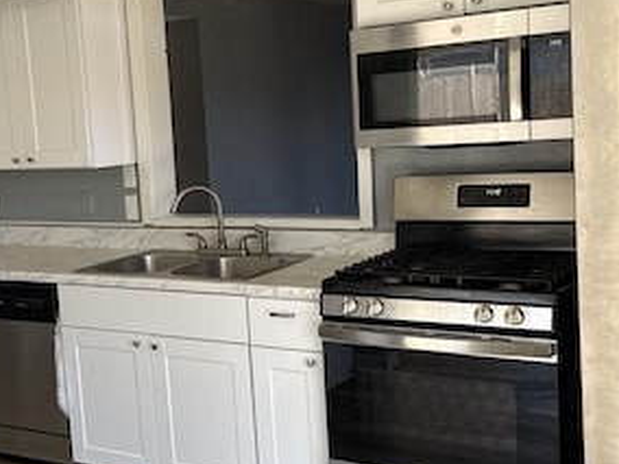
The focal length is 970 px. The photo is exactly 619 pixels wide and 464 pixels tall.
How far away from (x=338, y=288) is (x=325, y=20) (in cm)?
241

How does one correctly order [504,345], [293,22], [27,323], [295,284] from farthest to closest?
[293,22]
[27,323]
[295,284]
[504,345]

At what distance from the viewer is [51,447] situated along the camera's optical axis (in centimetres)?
391

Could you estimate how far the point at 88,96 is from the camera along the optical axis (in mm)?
4031

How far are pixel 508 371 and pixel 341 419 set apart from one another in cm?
59

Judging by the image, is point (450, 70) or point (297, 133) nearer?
point (450, 70)

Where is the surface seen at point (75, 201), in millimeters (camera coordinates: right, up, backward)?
(-1118, 146, -4525)

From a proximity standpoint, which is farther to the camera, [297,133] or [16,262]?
[297,133]

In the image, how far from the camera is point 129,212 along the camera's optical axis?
14.4 feet

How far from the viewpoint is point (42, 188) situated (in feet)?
15.1

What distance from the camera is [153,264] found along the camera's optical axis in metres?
4.10

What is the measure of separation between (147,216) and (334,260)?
1.04 meters

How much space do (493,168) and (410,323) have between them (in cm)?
80

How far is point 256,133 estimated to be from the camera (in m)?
5.61

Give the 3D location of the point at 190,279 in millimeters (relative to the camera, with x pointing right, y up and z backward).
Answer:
(-430, -173, -3449)

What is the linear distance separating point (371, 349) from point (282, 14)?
9.21ft

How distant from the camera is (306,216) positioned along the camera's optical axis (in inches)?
156

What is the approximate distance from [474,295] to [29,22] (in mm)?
2379

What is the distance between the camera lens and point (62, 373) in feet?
12.5

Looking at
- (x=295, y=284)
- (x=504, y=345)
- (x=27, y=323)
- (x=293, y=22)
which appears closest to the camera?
(x=504, y=345)

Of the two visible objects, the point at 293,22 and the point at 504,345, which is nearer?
the point at 504,345

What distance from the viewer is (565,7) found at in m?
3.00

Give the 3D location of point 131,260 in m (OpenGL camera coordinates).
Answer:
(-0.76, -0.12, -4.08)
